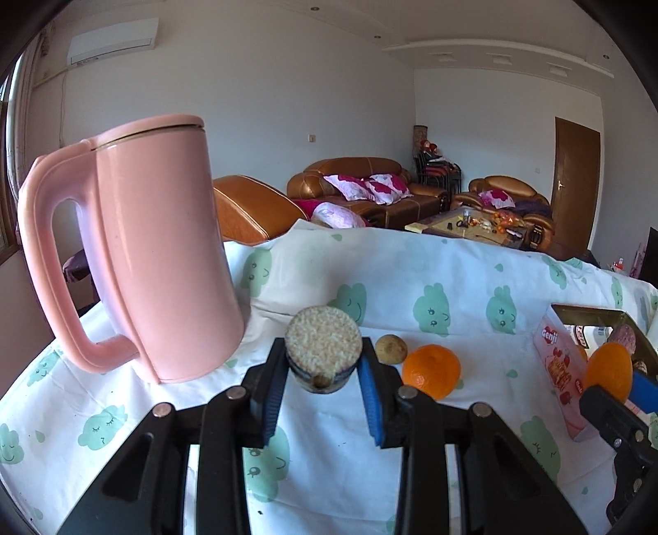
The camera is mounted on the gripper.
Input: What is the distance between the camera and point (426, 329)?
Output: about 0.246 m
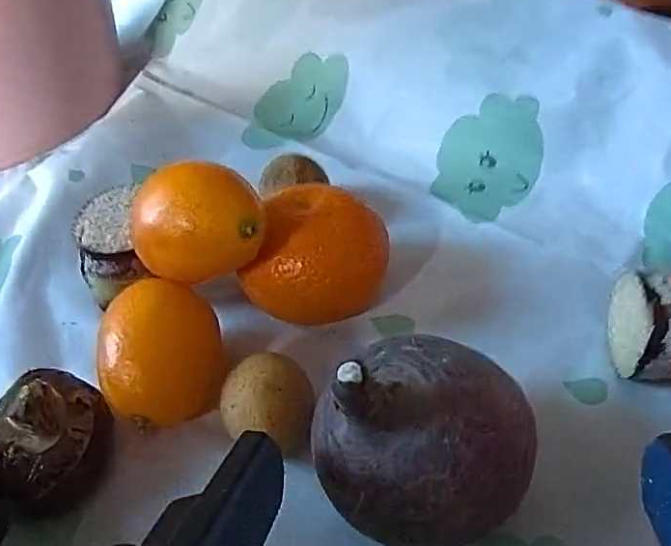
Input: What is the distance between the camera and point (136, 402)?
Output: about 0.145 m
